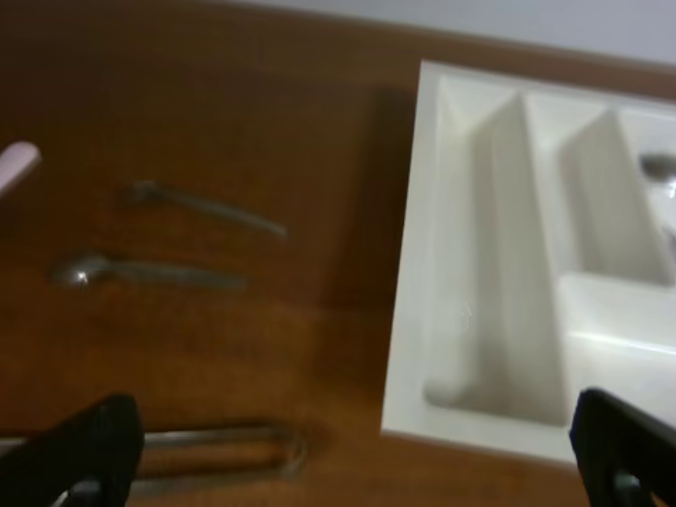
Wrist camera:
**Question:** nearer the camera? the thin metal utensil located at [176, 444] or the point at [334, 48]
**Answer:** thin metal utensil located at [176, 444]

**Question:** Looking at this photo, what's the depth of the point at [48, 285], in millimeters? No need to be exact.
**Answer:** 297

**Question:** The point at [589, 483] or the point at [457, 255]: which one is nearer the camera?
**Answer:** point at [589, 483]

**Question:** Find the real distance, not the image one, between the thin metal utensil located at [176, 444] and the point at [410, 103]. (in millimeters) No need to be exact.
**Answer:** 359

**Question:** Give the depth of the point at [542, 168] relative to the camera. (in millimeters) No need to be exact.
**Answer:** 406

**Question:** Could you figure out which of the point at [410, 103] and the point at [334, 444] is farther away?
**Answer:** point at [410, 103]

